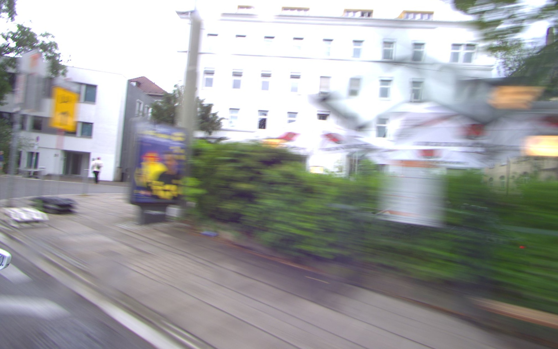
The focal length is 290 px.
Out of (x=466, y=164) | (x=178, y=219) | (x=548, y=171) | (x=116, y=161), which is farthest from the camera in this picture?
(x=116, y=161)

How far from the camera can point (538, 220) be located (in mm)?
3412

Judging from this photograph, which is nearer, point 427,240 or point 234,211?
point 427,240

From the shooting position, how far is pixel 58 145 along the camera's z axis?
84.2ft

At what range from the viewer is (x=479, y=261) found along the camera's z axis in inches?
135

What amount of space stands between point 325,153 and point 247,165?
6.29 metres

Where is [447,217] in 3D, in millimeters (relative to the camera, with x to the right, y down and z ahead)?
(2251, 454, 3865)

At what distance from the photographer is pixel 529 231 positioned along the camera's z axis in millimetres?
3356

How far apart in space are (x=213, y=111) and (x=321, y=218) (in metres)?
28.4

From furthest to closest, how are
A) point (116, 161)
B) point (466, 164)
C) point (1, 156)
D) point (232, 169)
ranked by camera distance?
point (116, 161) → point (1, 156) → point (466, 164) → point (232, 169)

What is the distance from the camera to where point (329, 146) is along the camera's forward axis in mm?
10309

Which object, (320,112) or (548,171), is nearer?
(320,112)

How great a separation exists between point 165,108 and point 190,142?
20676 millimetres

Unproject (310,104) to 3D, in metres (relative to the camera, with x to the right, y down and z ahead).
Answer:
(0.31, -0.76, 2.91)

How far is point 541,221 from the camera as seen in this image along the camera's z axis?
320 cm

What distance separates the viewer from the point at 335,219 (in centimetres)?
463

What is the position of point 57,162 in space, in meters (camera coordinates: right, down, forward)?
(-20.24, -1.76, 26.08)

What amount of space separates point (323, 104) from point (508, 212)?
2761 mm

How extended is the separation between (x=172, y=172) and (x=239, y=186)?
241 centimetres

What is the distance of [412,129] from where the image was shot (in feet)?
20.6

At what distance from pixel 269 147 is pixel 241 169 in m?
0.82

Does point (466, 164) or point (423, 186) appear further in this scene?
point (466, 164)

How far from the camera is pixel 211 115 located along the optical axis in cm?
3099
